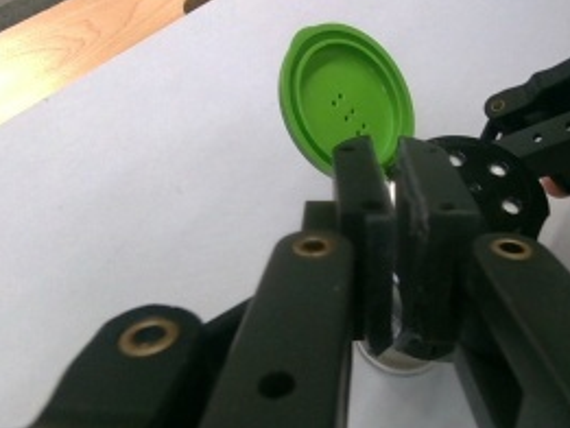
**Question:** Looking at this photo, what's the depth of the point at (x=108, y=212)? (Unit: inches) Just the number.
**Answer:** 9.5

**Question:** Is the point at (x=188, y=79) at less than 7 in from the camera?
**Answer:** No

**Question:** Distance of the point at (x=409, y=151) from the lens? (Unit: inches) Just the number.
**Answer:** 3.8

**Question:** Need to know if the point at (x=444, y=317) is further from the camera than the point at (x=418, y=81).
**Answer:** No

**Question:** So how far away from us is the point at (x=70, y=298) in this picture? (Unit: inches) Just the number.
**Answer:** 8.6

